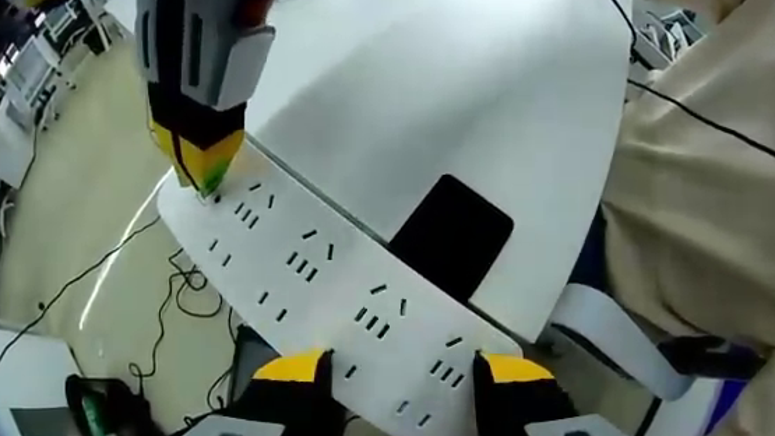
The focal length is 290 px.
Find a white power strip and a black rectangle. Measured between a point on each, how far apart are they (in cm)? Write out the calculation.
White power strip: pixel (337, 289), depth ≈ 13.0 cm
Black rectangle: pixel (451, 234), depth ≈ 15.4 cm
Difference across the image ≈ 6.1 cm
Depth difference = 15.4 − 13.0 = 2.4 cm
Distance = √(difference across the image² + depth difference²) = √(6.1² + 2.4²) = 6.6 cm
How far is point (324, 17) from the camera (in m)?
0.211
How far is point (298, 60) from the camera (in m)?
0.191
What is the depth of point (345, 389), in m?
0.117
